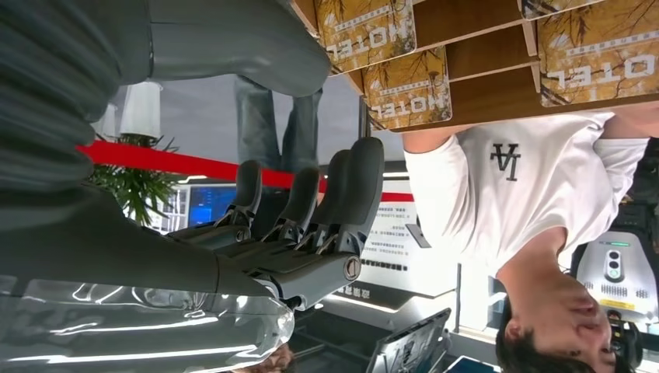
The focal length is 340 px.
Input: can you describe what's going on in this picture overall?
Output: the view is upside down, with a dark robotic hand reaching in from the left and a person in a white t-shirt on the right. yellowish pieces printed with the word motel sit on a brown stand near the top edge. behind them there's a red strip, a plant, some screens and another person's legs.
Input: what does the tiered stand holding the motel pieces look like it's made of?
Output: wood, by the look of it
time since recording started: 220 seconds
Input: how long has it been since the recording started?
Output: it's been 220 seconds since the recording started.
Input: How far do you reckon point (x=613, y=169) is from point (x=582, y=37)? Give it in m. Round it. Return JSON.
Output: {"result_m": 0.78}
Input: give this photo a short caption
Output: upside-down view of a robot hand at an indoor display
Input: the depth at the cards at (x=408, y=87)? Give it in m. Round it. Return JSON.
Output: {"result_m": 0.19}
Input: How far would I have to move to get from point (x=414, y=103) to the cards at (x=408, y=87) in a straight line? Give it in m. Round it. Return JSON.
Output: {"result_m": 0.01}
